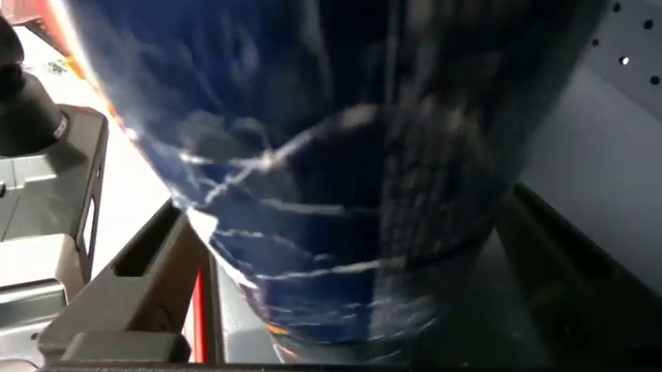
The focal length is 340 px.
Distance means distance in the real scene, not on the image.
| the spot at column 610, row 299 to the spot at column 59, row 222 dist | 0.451 m |
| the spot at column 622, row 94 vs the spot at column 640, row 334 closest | the spot at column 640, row 334 |
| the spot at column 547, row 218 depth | 0.092 m |
